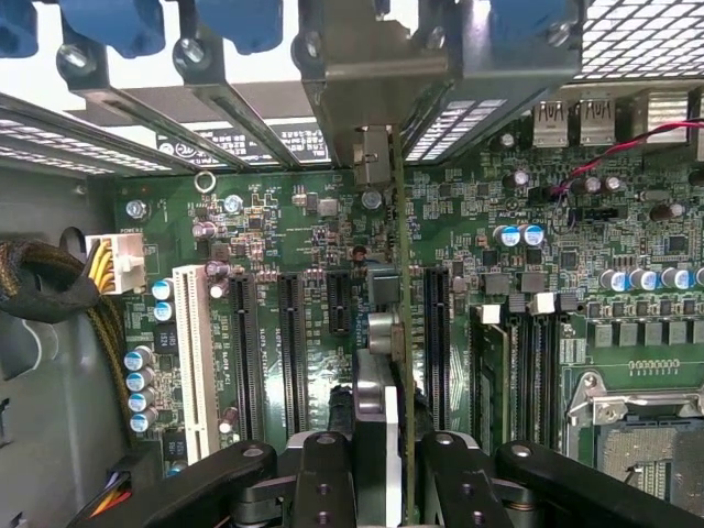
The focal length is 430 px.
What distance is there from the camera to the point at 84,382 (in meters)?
0.171

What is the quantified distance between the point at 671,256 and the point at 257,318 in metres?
0.179

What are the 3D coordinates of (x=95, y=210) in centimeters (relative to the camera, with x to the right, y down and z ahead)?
(-10.8, -2.5, 18.1)

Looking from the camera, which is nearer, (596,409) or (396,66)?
(396,66)

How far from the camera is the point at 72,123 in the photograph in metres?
0.099

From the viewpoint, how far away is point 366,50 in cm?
7.4

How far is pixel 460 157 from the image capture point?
0.582 ft

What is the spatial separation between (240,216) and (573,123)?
0.455 feet

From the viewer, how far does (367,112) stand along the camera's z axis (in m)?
0.101

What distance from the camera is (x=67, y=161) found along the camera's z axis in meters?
0.137

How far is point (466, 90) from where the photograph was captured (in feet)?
0.262

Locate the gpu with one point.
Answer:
(406, 331)

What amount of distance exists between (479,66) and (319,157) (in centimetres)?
9.5

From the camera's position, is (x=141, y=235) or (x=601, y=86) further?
(x=141, y=235)

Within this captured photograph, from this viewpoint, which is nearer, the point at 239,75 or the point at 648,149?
the point at 239,75

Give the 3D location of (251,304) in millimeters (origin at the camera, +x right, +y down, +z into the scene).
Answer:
(-42, 15, 184)

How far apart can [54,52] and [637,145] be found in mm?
181

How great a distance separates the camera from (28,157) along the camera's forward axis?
0.126 meters
